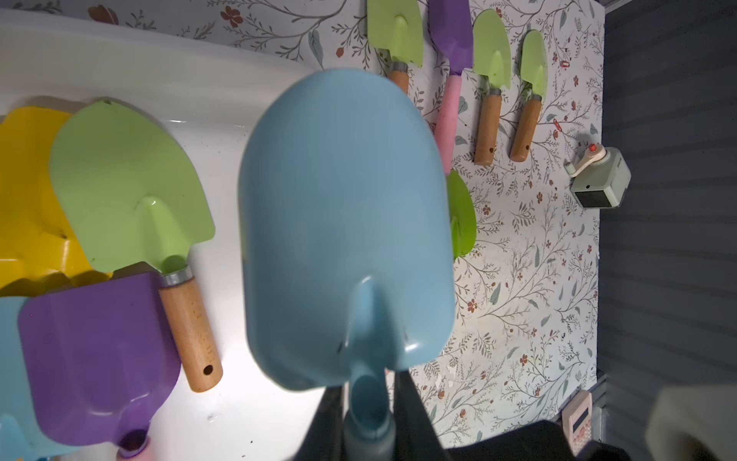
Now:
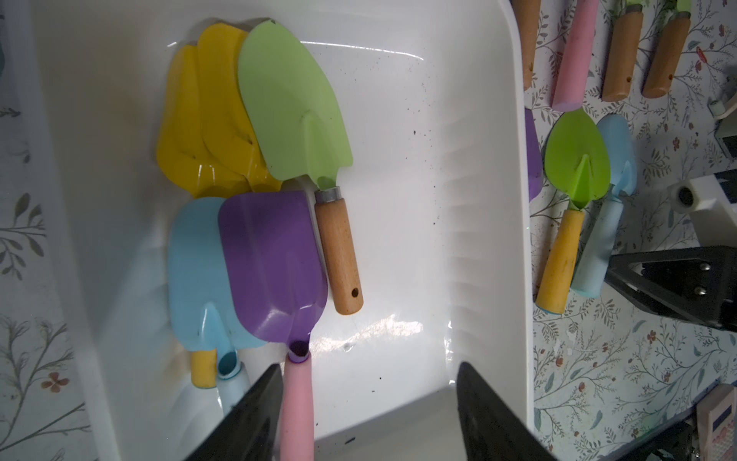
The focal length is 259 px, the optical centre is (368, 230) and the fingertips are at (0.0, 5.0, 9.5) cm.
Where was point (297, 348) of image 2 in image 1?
[132, 440]
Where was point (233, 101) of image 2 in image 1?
[42, 193]
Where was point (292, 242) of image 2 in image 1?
[123, 334]
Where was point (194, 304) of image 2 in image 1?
out of view
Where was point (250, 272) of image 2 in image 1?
[59, 379]
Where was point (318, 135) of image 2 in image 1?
[163, 216]
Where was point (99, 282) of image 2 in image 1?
out of view
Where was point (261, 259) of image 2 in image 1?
[74, 363]
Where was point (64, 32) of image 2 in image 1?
out of view
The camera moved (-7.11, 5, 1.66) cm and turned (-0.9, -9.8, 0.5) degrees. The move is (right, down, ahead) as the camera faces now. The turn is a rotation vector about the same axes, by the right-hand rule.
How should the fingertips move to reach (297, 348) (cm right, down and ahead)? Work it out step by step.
Match in image 1: (132, 440)
Lens distortion: small
With the camera's turn undone = (132, 440) rotated by (0.9, 9.8, -0.5) degrees = (206, 410)
Shift in x = 206 - 297 = -91 px
Pixels from centre = 206 - 368 = -162 px
Depth = (focal length * move right - pixels from centre * move ahead) / shift = (259 * (-7.11) - (-162) * 1.66) / (-91) = (-1841.49 - (-268.92)) / (-91) = -1572.57 / (-91) = 17.3 cm
Right of the camera ~ -4.8 cm
Down from the camera ~ 7.4 cm
Offset = (right, down, depth) - fingertips = (-4.8, 7.4, 17.3) - (0.0, 5.0, 9.5) = (-4.8, 2.4, 7.8) cm
Between the fingers? no
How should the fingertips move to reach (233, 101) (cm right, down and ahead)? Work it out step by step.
Match in image 1: (42, 193)
Lens distortion: small
With the camera's turn undone = (42, 193) rotated by (0.9, 9.8, -0.5) degrees = (136, 198)
Shift in x = 136 - 233 = -97 px
Pixels from centre = 136 - 368 = -232 px
Depth = (focal length * move right - pixels from centre * move ahead) / shift = (259 * (-7.11) - (-232) * 1.66) / (-97) = (-1841.49 - (-385.12)) / (-97) = -1456.37 / (-97) = 15.0 cm
Right of the camera ~ -7.8 cm
Down from the camera ~ -7.0 cm
Offset = (right, down, depth) - fingertips = (-7.8, -7.0, 15.0) - (0.0, 5.0, 9.5) = (-7.8, -12.0, 5.5) cm
Between the fingers? no
